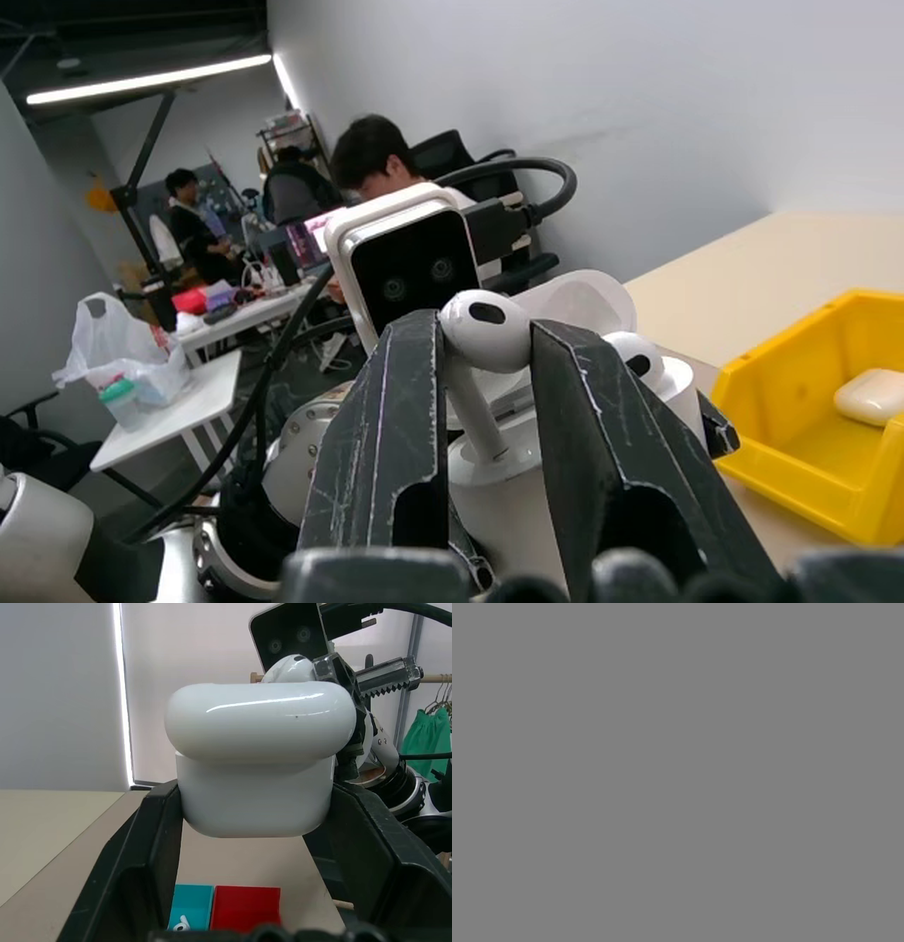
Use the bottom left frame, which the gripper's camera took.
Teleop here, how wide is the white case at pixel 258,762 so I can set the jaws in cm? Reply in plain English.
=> The white case at pixel 258,762: about 4.9 centimeters.
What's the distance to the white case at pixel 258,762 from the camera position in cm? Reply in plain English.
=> The depth is 8.1 centimeters.
